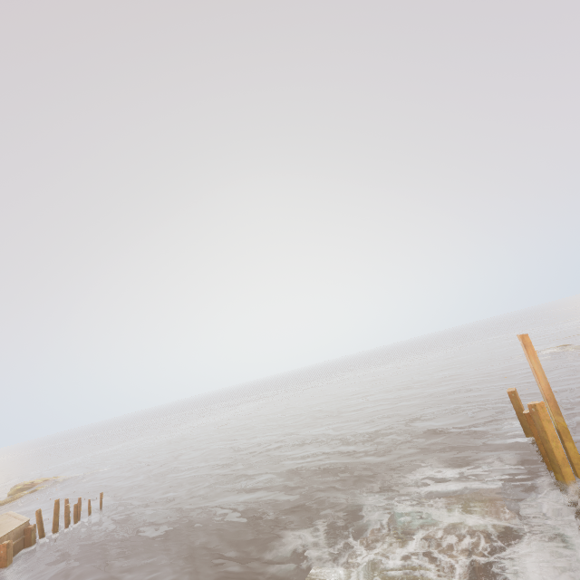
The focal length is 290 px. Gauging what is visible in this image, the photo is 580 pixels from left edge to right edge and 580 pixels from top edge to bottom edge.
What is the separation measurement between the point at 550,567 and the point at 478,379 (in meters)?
33.0

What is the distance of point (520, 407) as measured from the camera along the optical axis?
14.6 metres

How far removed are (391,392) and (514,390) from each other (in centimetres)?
3066

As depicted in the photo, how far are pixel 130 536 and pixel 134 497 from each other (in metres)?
8.82

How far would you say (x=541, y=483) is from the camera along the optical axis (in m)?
12.1

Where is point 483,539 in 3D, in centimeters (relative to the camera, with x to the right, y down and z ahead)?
(600, 775, 900)

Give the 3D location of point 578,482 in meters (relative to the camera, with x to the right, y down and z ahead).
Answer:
(10.53, 7.02, 10.58)

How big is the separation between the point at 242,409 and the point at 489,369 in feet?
199

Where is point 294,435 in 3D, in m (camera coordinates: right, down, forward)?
(0.46, 16.32, 32.53)

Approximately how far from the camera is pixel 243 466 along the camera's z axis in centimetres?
2589

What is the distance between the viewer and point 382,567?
9016 mm

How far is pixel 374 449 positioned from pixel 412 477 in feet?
19.9

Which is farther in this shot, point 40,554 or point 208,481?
point 208,481

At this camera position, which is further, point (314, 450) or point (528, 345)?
point (314, 450)

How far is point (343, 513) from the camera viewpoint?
45.5 feet

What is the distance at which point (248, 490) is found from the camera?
19828mm

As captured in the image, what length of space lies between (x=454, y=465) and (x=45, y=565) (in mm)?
23792

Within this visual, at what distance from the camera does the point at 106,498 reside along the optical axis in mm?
27094

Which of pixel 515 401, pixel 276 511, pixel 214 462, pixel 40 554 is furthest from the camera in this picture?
pixel 214 462

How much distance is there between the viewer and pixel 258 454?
28.5 metres

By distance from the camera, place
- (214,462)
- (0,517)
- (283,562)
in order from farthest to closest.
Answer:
(214,462) → (0,517) → (283,562)

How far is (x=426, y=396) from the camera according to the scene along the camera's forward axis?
34.5m

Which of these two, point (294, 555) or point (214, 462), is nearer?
point (294, 555)
